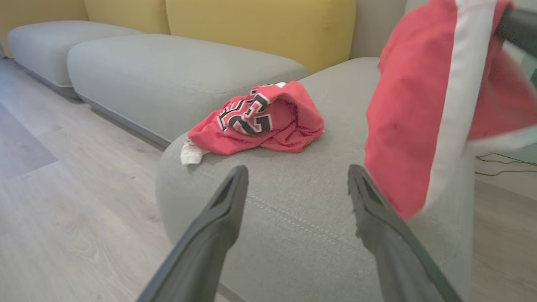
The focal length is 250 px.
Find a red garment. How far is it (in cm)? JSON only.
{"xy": [270, 118], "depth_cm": 40.3}
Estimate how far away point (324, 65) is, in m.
1.154
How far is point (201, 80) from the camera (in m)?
0.788
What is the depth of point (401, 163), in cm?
20.7
